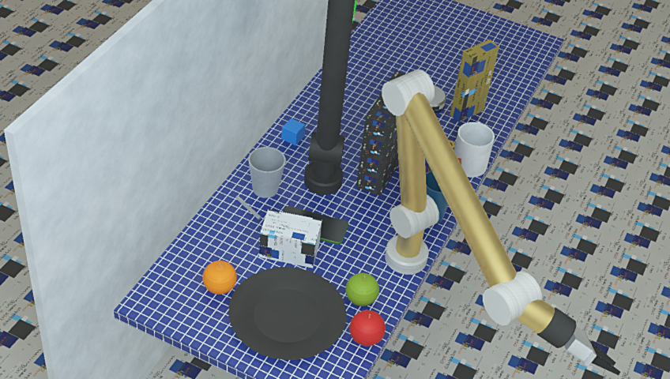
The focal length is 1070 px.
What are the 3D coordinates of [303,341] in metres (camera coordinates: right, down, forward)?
(-0.063, 0.300, 2.101)

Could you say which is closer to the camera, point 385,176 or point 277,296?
point 277,296

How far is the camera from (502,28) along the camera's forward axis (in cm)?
291.7

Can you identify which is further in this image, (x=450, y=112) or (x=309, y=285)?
(x=450, y=112)

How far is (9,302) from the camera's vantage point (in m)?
3.06

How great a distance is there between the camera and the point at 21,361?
2.93 meters

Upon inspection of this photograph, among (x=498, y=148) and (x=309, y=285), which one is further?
(x=498, y=148)

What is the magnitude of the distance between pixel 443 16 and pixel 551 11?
1.55 m

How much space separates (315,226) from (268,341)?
0.27 meters

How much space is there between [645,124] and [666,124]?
3.10 inches

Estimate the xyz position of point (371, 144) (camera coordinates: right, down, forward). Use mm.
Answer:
(80, -97, 2323)

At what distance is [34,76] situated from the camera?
148.77 inches

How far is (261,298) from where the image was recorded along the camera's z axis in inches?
85.46

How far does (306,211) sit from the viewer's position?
7.709 ft

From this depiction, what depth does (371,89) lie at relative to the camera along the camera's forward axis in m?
2.68

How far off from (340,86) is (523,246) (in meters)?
1.41

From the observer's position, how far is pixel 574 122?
3853mm
